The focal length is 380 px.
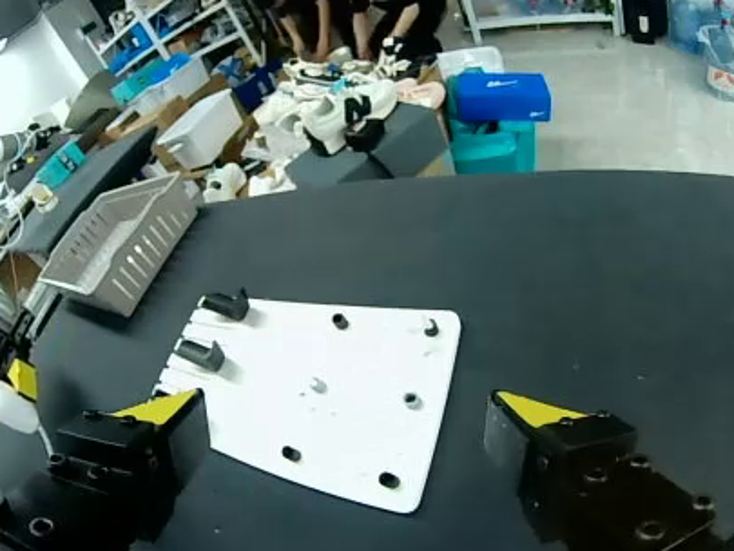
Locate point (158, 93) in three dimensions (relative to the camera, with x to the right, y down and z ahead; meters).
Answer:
(-1.468, -1.280, 2.189)

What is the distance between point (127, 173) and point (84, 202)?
0.23m

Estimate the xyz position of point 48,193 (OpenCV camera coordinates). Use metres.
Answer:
(-1.496, -0.369, 1.305)

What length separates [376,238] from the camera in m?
0.40

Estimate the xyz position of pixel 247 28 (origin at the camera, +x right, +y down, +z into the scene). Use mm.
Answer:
(-1091, -2291, 2881)

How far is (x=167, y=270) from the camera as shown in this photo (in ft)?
1.69

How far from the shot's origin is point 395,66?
3.757 ft

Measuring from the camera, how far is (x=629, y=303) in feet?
0.82

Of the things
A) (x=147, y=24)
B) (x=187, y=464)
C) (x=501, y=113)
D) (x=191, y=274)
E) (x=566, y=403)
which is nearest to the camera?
(x=187, y=464)

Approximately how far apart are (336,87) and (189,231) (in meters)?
0.46

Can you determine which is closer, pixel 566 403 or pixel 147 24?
pixel 566 403

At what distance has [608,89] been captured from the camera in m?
1.63

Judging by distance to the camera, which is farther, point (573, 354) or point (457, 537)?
point (573, 354)

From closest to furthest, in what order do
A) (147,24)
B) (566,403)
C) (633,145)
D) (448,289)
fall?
(566,403) < (448,289) < (633,145) < (147,24)

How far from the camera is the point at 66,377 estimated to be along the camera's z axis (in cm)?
45.3

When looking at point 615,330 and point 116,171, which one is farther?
point 116,171

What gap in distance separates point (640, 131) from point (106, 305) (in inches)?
79.78

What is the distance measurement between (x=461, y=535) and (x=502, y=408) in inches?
6.75

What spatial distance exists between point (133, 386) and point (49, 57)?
526.6 cm

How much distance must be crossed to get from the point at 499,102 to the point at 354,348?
1.14 meters

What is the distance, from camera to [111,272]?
446 mm

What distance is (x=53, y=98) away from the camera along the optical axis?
122.17 inches

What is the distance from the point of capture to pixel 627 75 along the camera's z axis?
5.416 ft
